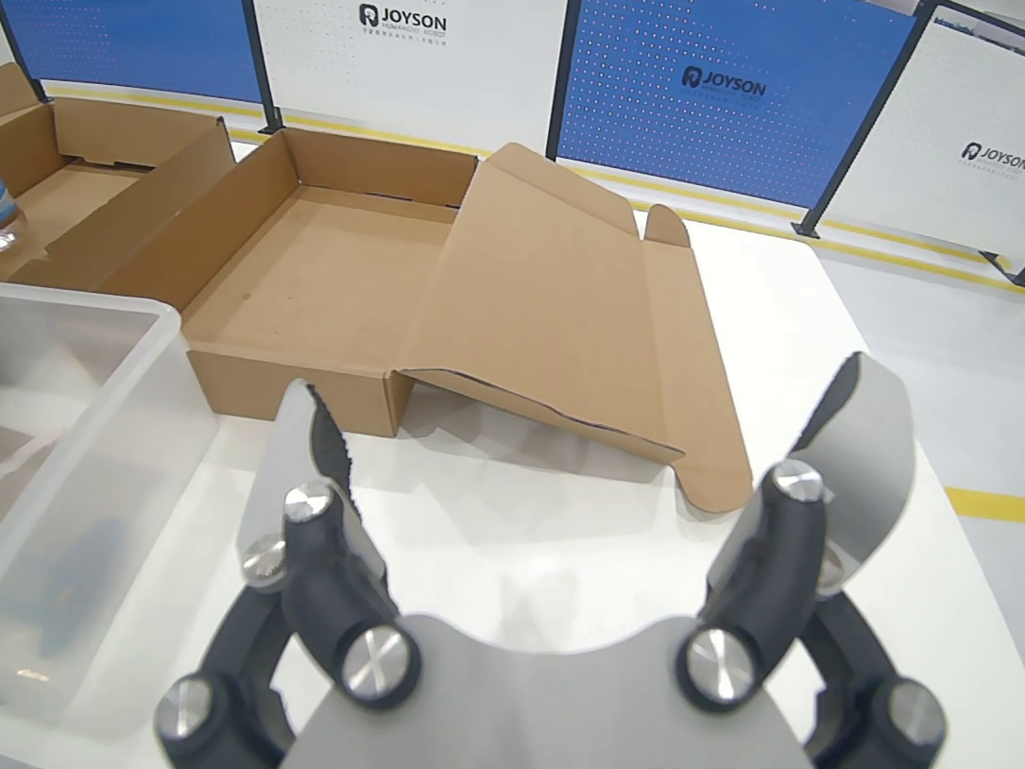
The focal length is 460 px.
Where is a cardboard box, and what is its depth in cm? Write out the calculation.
Pixel: (333, 263)
Endpoints: (156, 235), (717, 349)
Size in pixels = sqrt((717 - 156)**2 + (349 - 235)**2) = 572 px
Actual size ~ 48.0 cm
Depth = focal length * actual size / size in pixels = 460 * 48.0 / 572 = 38.6 cm
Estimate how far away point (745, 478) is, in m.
0.333
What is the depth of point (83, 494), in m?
0.189
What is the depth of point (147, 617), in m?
0.221
